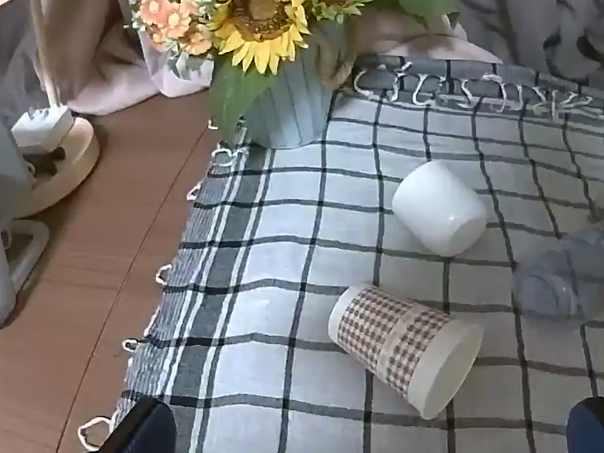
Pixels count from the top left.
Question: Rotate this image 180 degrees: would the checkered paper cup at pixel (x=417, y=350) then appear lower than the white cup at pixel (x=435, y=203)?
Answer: no

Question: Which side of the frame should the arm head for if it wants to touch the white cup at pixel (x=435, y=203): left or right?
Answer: right

